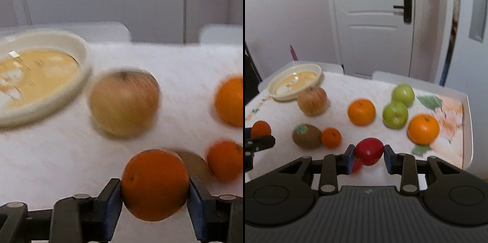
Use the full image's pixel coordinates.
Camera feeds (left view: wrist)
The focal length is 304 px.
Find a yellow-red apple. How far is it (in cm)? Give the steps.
Location: (124, 103)
Endpoints: (88, 104), (159, 104)
Size in pixels = 159 - 88 = 71 px
True size: about 6.7 cm
Depth = focal length * true size / size in pixels = 304 * 6.7 / 71 = 28.7 cm
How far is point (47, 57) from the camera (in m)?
0.423
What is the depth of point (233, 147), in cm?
25.4
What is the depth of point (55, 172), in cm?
27.8
